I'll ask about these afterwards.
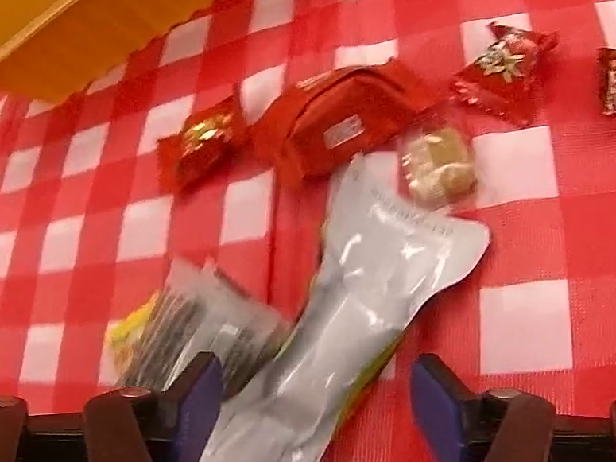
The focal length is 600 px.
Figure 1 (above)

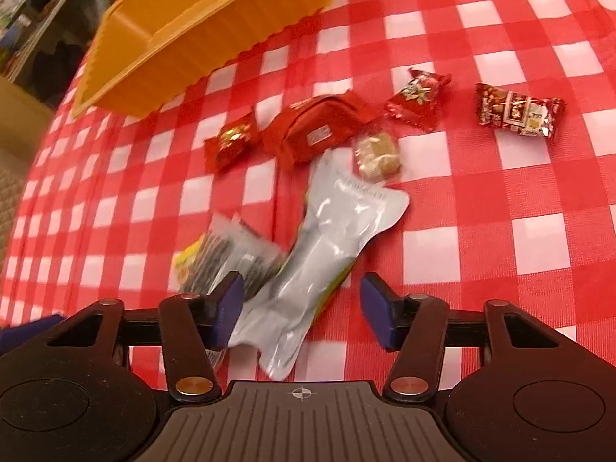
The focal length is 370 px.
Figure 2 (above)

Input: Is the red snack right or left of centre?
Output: right
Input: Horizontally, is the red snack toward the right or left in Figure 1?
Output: right
